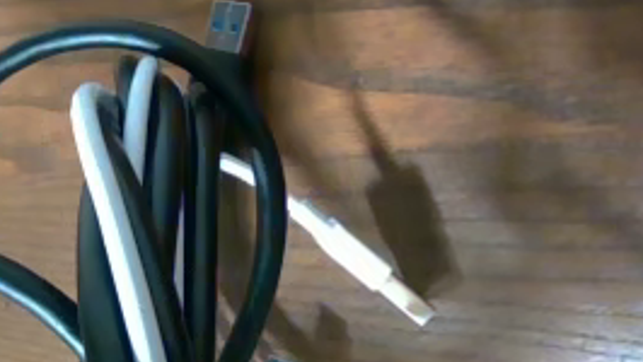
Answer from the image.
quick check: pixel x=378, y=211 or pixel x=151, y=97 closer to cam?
Pixel x=151, y=97.
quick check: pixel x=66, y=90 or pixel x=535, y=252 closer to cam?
Pixel x=535, y=252.
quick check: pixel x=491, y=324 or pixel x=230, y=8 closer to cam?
Pixel x=491, y=324.
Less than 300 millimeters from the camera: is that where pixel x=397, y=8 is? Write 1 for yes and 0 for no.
1
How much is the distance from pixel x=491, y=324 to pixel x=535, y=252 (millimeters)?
17 millimeters.
